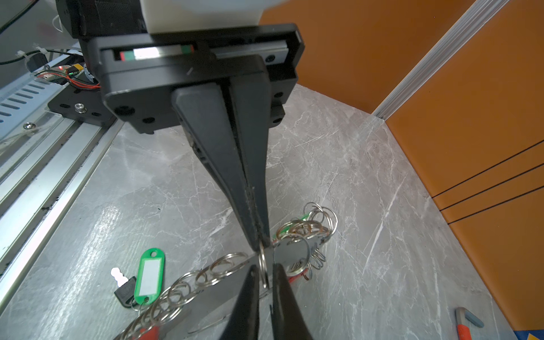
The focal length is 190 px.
Which side of the green tag at 148,289 do I nudge, left or right, so it ends up closer to the middle of the image?
Answer:
left
To find the silver key at 116,273 in a copy of this photo rotated 180 degrees, should you look on the right or left?
Answer:
right
Suppose the green tag at 148,289 gets nudged to the left in the picture; would it end up more centred?
Answer:
no
